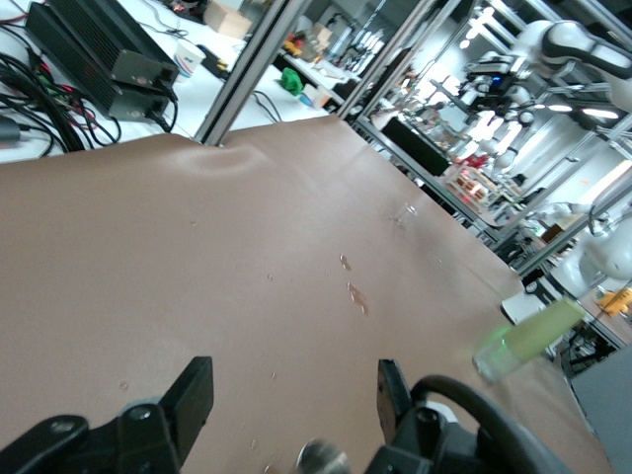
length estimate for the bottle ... 24.0 cm
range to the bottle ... 77.0 cm
